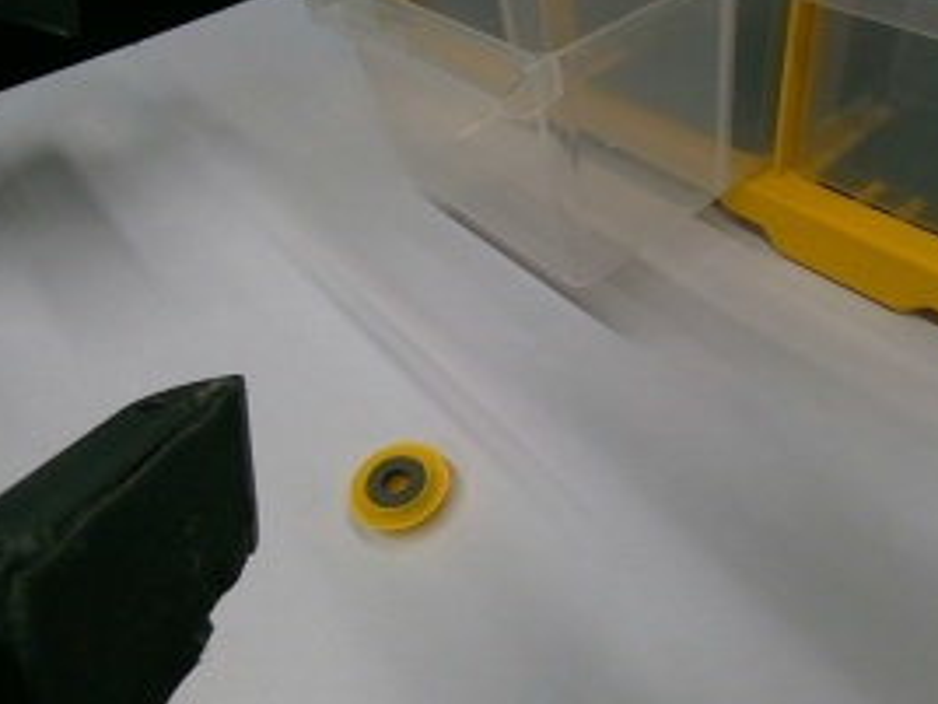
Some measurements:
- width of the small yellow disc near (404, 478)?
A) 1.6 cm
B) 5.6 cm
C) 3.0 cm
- C)
